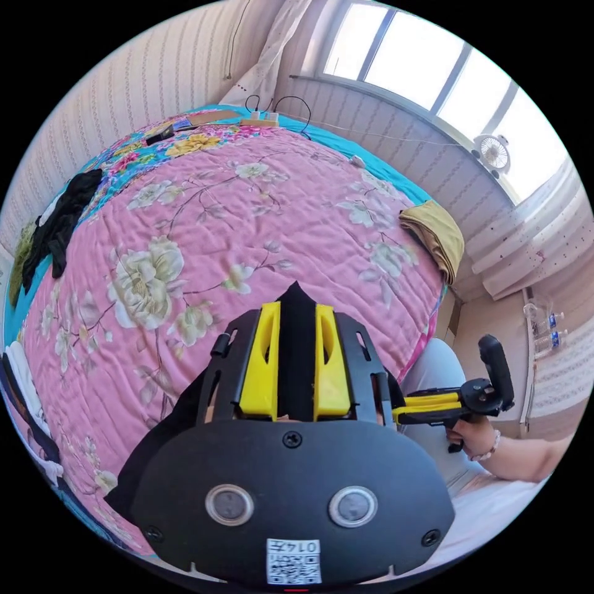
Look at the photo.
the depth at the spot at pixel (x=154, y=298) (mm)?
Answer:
255
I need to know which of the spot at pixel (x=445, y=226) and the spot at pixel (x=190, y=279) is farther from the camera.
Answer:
spot at pixel (x=445, y=226)
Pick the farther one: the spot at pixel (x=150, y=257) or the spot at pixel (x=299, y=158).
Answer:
spot at pixel (x=299, y=158)
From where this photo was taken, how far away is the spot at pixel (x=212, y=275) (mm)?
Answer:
286
